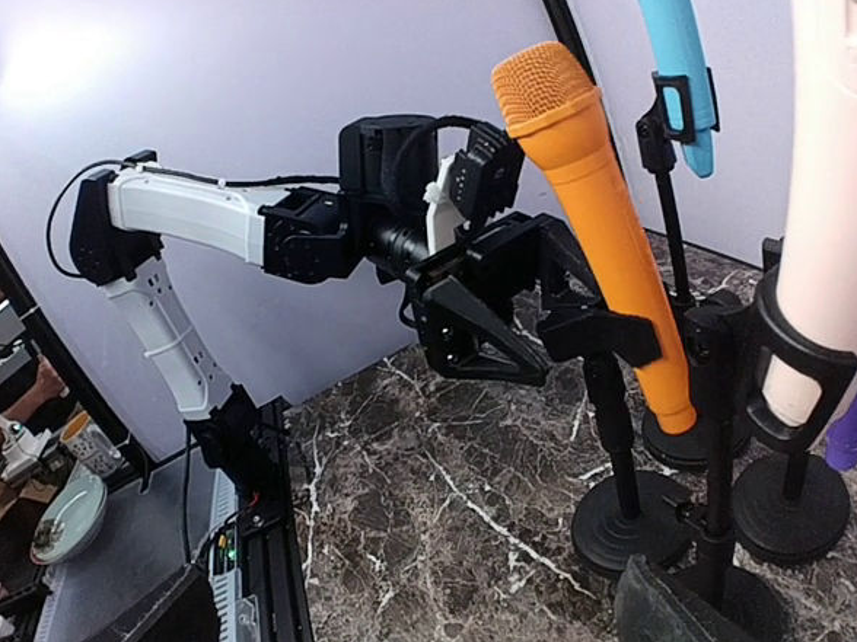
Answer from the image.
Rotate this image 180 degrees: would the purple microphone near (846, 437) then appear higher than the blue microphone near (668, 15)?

yes

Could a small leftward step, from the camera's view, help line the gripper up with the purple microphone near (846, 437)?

no

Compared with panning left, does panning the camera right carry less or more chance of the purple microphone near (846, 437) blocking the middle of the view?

more

